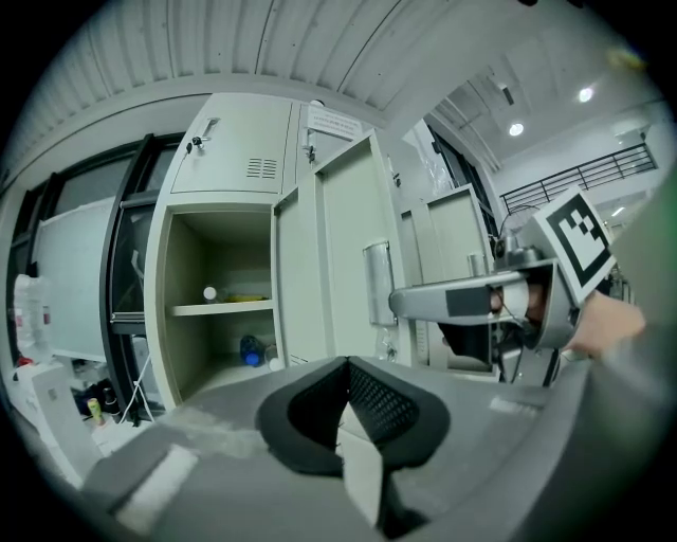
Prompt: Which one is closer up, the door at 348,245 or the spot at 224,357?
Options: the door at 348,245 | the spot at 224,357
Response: the door at 348,245

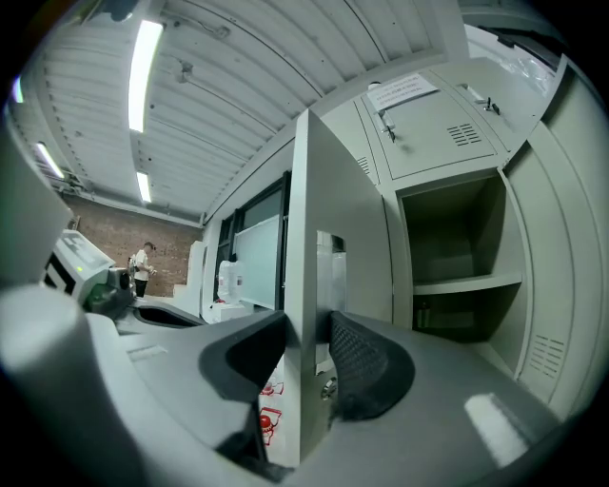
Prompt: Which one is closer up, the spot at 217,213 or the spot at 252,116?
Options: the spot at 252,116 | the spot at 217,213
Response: the spot at 252,116

